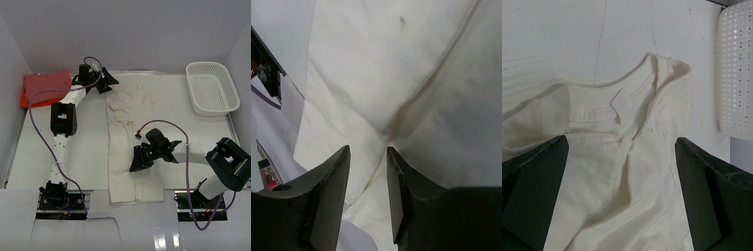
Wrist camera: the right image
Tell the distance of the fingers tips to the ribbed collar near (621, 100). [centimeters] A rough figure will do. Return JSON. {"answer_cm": 7}
